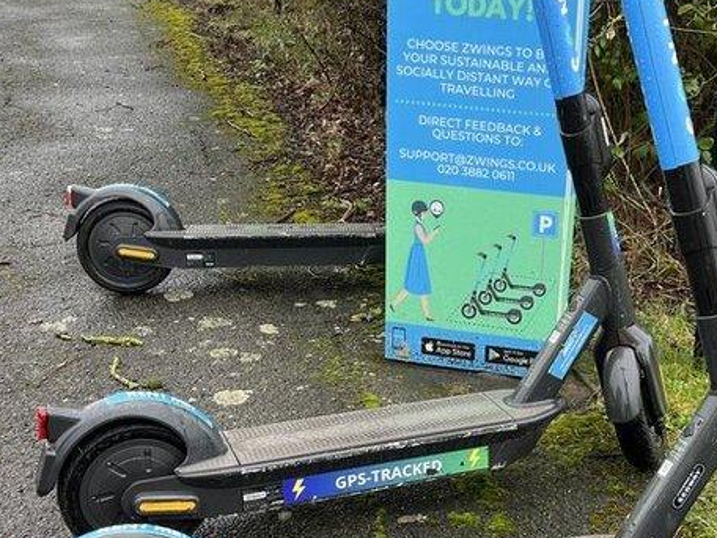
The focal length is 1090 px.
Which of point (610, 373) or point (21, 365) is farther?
point (21, 365)

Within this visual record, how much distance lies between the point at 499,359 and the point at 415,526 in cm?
105

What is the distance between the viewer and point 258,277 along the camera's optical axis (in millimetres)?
5221

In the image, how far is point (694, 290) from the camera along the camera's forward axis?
2547 millimetres

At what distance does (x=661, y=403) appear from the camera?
11.3 ft

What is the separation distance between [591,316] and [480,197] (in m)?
0.80

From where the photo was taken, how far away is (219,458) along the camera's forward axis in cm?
324

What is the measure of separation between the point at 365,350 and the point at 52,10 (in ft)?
27.8

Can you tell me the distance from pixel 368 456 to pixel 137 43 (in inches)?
307

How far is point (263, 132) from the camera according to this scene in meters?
7.53

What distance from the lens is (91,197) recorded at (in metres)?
5.04

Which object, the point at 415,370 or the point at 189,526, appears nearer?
the point at 189,526

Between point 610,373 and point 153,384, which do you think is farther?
point 153,384

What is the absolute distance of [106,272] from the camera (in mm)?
5013

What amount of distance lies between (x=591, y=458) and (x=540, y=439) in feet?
0.69

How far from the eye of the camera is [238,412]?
13.1 feet

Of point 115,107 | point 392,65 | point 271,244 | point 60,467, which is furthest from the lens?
point 115,107

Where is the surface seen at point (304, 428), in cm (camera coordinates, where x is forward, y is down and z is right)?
(349, 49, -16)

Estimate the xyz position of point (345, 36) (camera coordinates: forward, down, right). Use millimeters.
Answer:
(6935, -1466, -81)

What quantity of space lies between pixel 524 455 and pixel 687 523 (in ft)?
1.85

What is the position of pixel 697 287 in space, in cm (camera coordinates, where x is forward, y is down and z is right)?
(253, 5, 81)

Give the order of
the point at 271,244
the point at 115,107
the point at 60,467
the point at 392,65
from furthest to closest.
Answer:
the point at 115,107 > the point at 271,244 > the point at 392,65 > the point at 60,467

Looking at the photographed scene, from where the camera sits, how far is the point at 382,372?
4312mm
